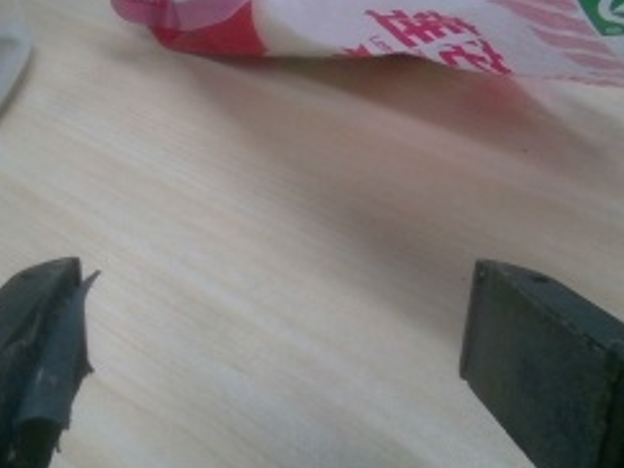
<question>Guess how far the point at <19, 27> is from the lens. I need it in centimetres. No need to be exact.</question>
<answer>about 23 cm</answer>
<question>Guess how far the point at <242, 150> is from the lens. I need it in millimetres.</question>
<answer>about 191 mm</answer>
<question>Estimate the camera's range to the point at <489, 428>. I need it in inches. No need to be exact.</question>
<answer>about 6 in</answer>
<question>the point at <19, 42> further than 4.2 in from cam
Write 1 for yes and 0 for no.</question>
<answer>1</answer>
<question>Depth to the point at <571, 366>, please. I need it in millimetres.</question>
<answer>about 79 mm</answer>
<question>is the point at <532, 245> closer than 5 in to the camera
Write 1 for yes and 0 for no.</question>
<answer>0</answer>
